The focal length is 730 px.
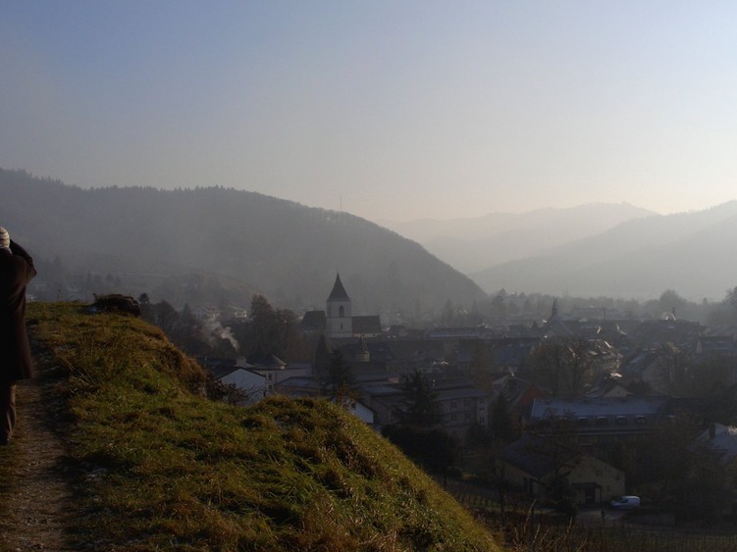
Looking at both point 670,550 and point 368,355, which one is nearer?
point 670,550

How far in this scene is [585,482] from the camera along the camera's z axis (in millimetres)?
25134

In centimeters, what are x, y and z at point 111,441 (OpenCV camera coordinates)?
(-199, 129, 568)

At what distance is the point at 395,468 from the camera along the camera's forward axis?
7613 mm

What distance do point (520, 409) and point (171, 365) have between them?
31.4m

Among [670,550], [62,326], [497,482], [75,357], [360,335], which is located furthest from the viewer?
[360,335]

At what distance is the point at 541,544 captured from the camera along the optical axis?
881 centimetres

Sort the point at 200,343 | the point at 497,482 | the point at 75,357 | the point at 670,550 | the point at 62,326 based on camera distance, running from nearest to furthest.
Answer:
the point at 75,357 → the point at 62,326 → the point at 670,550 → the point at 497,482 → the point at 200,343

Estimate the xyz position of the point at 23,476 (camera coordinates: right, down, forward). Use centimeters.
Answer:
(-231, 134, 491)

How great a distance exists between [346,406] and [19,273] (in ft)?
16.3

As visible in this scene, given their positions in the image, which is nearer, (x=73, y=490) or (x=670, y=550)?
(x=73, y=490)

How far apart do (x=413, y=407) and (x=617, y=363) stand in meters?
39.5

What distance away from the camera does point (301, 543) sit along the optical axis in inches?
171

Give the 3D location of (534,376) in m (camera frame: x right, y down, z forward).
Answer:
(12.23, 7.41, 53.88)

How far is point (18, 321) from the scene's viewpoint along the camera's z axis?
557 cm

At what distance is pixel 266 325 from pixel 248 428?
5256 cm

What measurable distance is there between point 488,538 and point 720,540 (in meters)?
16.7

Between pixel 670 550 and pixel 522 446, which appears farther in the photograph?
pixel 522 446

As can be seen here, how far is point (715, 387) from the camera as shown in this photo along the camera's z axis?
37.4 meters

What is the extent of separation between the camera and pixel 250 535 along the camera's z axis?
4.29 m

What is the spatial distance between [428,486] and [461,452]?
23201 millimetres

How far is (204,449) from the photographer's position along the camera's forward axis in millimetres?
5913

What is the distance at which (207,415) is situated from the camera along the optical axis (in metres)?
7.17
